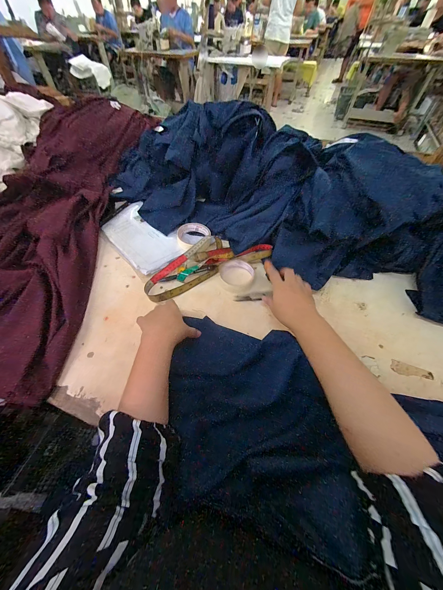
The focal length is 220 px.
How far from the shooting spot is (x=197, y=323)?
0.40 meters

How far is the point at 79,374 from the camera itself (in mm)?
380

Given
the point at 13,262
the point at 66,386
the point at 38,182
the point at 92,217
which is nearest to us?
the point at 66,386

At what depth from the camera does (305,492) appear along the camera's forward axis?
0.860 feet

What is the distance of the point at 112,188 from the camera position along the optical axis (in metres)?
0.71

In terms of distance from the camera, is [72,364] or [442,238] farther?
[442,238]

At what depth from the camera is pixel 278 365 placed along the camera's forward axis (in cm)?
34.0

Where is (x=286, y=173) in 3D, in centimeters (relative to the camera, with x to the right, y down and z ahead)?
(15.8, -29.6, 52.2)

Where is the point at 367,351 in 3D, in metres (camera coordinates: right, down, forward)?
(0.275, 0.106, 0.405)

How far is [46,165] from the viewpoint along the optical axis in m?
0.71

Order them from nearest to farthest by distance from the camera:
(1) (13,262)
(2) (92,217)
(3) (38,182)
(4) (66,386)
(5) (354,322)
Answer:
(4) (66,386) < (5) (354,322) < (1) (13,262) < (2) (92,217) < (3) (38,182)

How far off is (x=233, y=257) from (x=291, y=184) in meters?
0.22

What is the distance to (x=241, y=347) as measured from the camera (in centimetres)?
36.8

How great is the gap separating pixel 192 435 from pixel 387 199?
620 millimetres

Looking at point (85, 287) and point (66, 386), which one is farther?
point (85, 287)

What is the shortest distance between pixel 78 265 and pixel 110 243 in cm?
10.7

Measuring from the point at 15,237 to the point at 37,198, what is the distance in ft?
0.60

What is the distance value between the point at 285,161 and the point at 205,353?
490mm

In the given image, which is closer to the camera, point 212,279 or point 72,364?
point 72,364

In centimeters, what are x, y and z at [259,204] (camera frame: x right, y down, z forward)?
(9.7, -22.9, 54.5)

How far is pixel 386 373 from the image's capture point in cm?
37.5

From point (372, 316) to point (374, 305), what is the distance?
1.15 inches

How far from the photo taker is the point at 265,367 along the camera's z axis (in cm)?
34.5
